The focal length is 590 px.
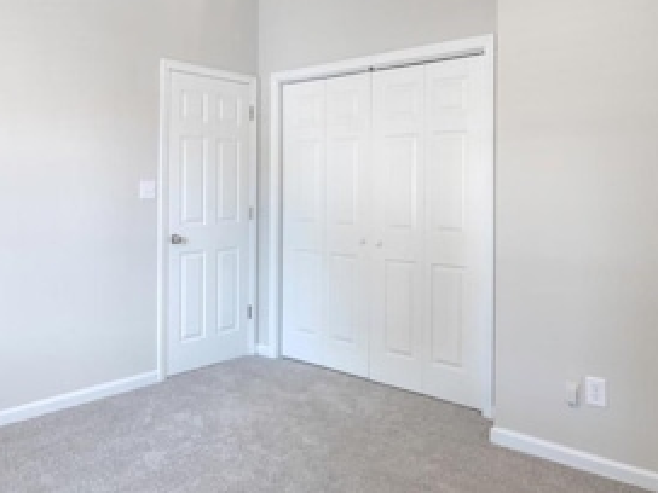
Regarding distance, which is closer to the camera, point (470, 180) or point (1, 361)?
point (1, 361)

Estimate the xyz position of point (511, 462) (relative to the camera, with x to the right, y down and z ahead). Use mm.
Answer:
(790, 956, 2933)

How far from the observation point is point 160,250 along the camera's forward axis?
3675 millimetres

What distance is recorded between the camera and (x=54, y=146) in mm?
3049

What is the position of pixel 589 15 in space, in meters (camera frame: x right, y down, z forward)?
(1.12, -1.04, 2.67)

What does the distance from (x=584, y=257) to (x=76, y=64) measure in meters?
2.79

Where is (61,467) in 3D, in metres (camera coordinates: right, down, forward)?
(-1.21, 0.97, 2.58)

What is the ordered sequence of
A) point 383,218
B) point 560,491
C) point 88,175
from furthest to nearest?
1. point 383,218
2. point 88,175
3. point 560,491

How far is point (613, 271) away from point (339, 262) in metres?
1.75

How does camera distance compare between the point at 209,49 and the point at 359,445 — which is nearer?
the point at 359,445

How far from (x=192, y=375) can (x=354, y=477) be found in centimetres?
157

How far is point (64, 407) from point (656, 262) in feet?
9.81

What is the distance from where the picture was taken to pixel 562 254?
9.36ft

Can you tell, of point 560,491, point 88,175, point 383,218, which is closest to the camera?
point 560,491

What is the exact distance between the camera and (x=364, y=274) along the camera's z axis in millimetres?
3942

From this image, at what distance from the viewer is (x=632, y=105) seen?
103 inches

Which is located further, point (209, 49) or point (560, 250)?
point (209, 49)

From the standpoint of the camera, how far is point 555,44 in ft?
9.07

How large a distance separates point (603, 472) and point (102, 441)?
2272 millimetres

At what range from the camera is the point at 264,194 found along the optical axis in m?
4.32

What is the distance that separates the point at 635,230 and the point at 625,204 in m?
0.12

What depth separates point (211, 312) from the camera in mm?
4082

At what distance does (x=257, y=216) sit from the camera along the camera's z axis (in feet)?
14.3
